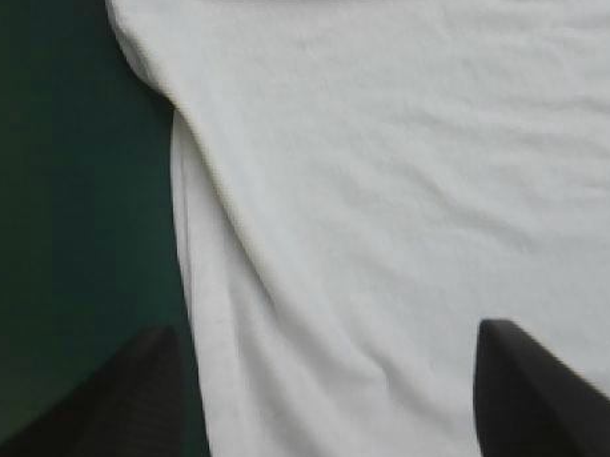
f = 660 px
| distance camera to pixel column 88, row 413 | 0.088 m |
| d(pixel column 582, row 64, pixel column 88, row 413) | 0.359 m |
| Euclidean distance pixel column 200, row 119 to pixel column 317, row 265 | 0.101 m |
| pixel column 225, row 120 depth (from camera) | 0.352 m |
| lens-to-pixel column 609, row 379 distance | 0.327 m |
| pixel column 225, row 120 → pixel column 609, row 379 length | 0.234 m |
